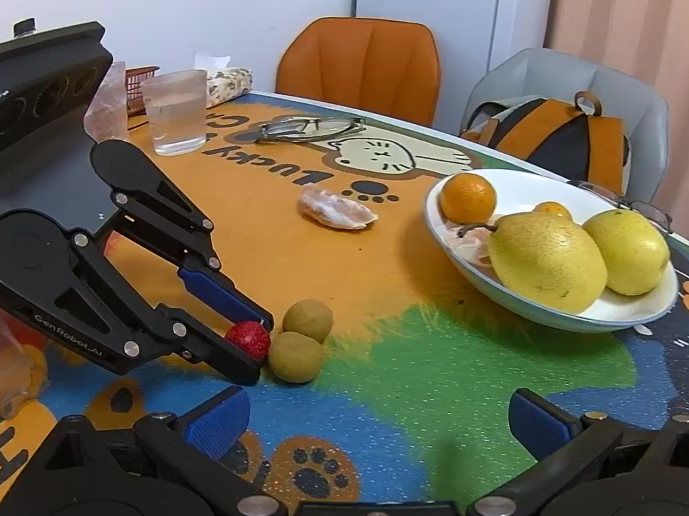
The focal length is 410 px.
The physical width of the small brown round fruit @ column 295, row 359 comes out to 2.6 centimeters.
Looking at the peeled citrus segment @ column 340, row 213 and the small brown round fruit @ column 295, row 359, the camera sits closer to the small brown round fruit.
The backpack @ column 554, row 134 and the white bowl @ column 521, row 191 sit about 43.6 centimeters from each other.
